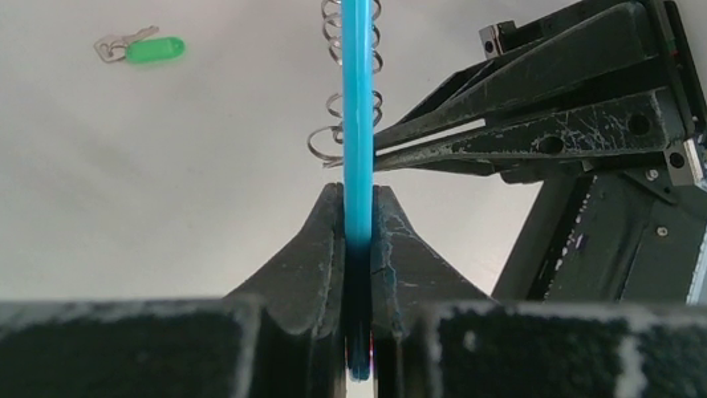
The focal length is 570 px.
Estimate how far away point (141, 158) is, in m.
0.446
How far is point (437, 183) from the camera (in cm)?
49.6
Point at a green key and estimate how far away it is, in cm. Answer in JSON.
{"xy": [150, 51], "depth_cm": 47.8}
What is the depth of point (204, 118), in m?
0.471
